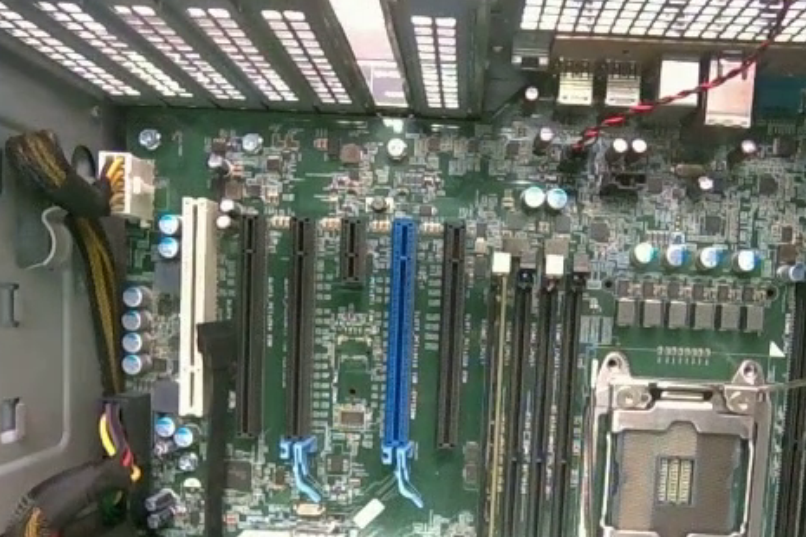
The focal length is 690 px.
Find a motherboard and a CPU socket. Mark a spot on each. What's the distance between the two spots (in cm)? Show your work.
Motherboard: at (507, 319), depth ≈ 27.9 cm
CPU socket: at (676, 446), depth ≈ 28.2 cm
Offset in the image plane ≈ 8.8 cm
Depth offset = 28.2 - 27.9 = 0.3 cm
Straight-line distance = sqrt(offset in the image plane^2 + depth offset^2) = sqrt(8.8^2 + 0.3^2) = 8.8 cm
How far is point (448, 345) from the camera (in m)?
0.279
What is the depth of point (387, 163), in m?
0.277
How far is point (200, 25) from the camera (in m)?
0.191
